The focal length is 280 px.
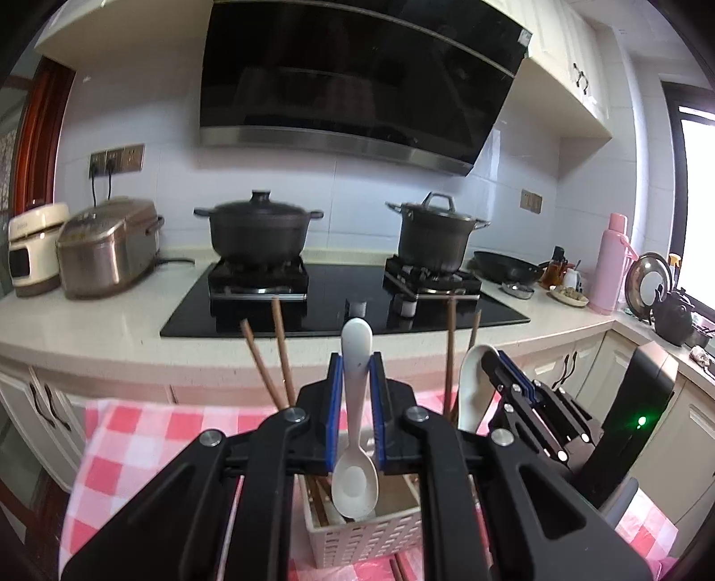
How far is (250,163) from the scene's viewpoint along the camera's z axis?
0.768 metres

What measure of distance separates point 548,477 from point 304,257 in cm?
88.3

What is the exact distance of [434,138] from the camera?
2.501 feet

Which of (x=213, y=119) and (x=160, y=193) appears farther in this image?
(x=160, y=193)

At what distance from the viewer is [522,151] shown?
102.3 centimetres

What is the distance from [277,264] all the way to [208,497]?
21.87 inches

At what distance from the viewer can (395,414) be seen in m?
0.080

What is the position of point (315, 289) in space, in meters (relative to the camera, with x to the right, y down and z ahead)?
(-0.096, -0.011, 0.638)

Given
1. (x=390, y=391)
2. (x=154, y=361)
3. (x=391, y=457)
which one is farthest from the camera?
(x=154, y=361)

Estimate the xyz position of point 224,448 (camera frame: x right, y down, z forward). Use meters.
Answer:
(-0.037, 0.043, 0.062)

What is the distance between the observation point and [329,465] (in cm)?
6.4

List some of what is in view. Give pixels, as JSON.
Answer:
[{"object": "pink flask", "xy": [610, 264]}, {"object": "white slotted utensil basket", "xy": [367, 534]}, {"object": "rice cooker", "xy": [107, 250]}, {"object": "cream spoon", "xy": [356, 429]}, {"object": "counter", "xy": [111, 330]}]

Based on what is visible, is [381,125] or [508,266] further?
[508,266]

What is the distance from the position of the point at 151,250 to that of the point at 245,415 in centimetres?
54.1

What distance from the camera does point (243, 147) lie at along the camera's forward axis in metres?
0.739

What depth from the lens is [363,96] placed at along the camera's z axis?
0.627 meters

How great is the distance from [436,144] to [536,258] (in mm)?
923

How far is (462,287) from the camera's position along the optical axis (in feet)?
2.307
